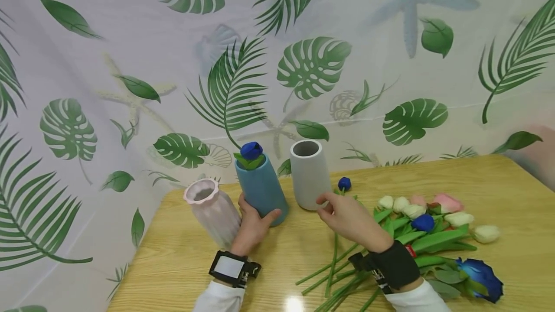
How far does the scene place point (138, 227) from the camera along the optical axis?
0.60 meters

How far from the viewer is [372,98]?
1.592ft

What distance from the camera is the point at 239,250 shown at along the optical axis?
430 millimetres

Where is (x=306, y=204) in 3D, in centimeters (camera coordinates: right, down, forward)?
(9.4, 14.0, 57.4)

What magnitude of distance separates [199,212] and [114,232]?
24.3cm

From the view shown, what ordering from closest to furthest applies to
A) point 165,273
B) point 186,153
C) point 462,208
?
point 462,208 < point 165,273 < point 186,153

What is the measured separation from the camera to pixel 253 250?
1.724 feet

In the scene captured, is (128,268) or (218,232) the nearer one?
(218,232)

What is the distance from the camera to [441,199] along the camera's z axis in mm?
487

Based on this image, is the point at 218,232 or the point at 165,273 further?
the point at 165,273

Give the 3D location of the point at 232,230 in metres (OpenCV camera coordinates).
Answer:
(-0.082, 0.180, 0.486)

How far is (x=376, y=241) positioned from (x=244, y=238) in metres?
0.24

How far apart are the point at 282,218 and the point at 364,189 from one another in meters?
0.24

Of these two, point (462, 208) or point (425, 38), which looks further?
point (462, 208)

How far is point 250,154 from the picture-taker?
360mm

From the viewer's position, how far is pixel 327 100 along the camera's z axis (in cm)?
49.8

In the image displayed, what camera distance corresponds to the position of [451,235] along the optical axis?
42.3cm

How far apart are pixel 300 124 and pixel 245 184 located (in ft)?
0.69

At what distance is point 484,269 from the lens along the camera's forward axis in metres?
0.36

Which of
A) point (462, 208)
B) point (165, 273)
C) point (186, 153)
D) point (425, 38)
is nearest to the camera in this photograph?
point (425, 38)

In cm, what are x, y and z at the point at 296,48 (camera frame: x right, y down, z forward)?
(5.0, -22.3, 42.1)

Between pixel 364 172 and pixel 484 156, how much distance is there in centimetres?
32.5

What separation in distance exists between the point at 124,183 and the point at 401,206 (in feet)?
2.18
